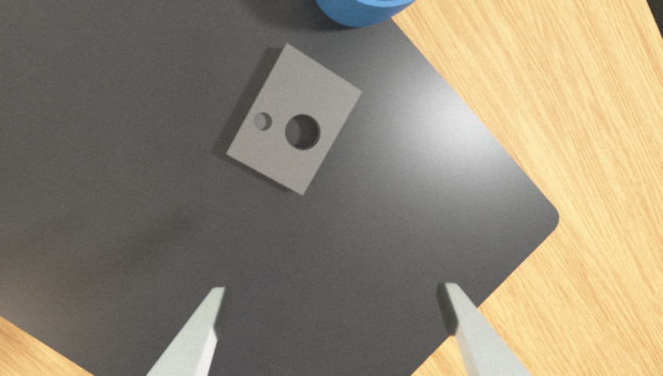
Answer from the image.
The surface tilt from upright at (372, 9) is 0 degrees.
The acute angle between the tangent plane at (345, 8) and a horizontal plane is 88 degrees.
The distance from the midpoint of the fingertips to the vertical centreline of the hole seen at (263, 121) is 6.4 centimetres.
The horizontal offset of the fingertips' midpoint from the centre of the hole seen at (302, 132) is 5.0 centimetres.
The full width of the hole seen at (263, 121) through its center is 1.3 centimetres.
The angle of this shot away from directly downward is 13 degrees.
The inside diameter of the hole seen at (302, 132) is 2.5 centimetres.
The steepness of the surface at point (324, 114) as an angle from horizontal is 0 degrees.
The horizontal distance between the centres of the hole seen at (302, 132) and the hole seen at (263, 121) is 2.8 centimetres.
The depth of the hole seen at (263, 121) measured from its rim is 0.7 centimetres.
